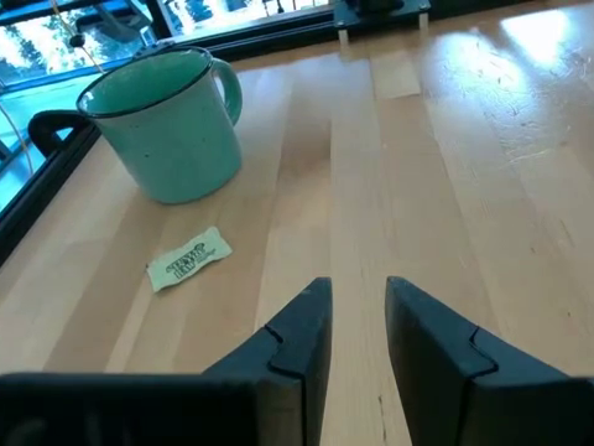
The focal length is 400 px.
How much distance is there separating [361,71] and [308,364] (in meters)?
0.46

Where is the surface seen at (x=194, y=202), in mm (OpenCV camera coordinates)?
(-88, -18, 355)

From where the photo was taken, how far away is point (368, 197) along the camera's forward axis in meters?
0.30

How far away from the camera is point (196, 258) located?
30.0 centimetres

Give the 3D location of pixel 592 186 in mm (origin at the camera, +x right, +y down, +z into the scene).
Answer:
(199, -25, 256)

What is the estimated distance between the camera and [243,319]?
9.83 inches

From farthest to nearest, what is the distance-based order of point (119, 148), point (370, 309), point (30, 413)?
point (119, 148)
point (370, 309)
point (30, 413)

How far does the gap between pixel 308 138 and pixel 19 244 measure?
0.915 ft

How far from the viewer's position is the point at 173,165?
32.8 cm

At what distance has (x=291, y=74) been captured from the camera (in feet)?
1.66

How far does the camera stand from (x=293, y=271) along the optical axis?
10.54 inches

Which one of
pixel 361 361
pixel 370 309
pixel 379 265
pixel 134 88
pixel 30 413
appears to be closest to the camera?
pixel 30 413

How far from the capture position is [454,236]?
0.838 ft

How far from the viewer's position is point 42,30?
2.75 metres

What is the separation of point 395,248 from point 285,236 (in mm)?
82

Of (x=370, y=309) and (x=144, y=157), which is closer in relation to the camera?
(x=370, y=309)

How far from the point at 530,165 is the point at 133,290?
0.996 ft

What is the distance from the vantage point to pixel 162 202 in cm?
36.2

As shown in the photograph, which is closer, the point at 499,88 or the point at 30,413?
the point at 30,413

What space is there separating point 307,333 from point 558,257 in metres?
0.21

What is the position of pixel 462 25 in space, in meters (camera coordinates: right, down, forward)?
(0.208, -0.249, 0.492)

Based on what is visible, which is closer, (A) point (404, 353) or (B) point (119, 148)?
(A) point (404, 353)

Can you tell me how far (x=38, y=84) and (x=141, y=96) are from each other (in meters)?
3.27
